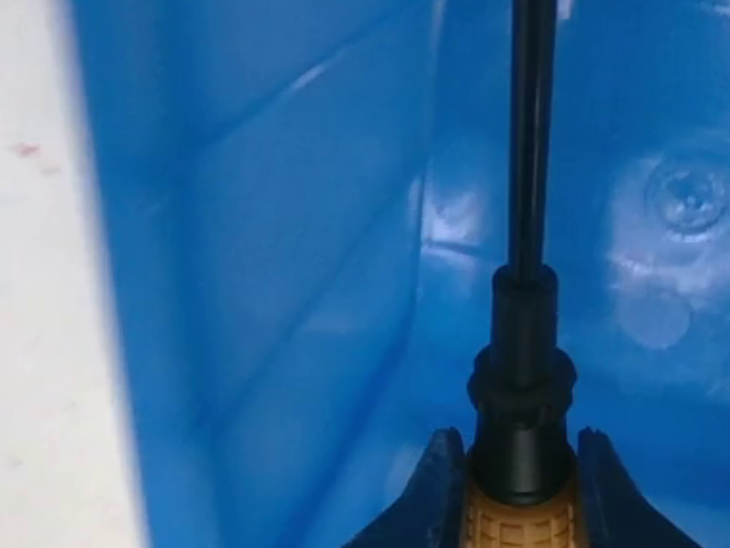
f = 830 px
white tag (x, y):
no white tag in view
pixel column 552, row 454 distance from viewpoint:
4.8 inches
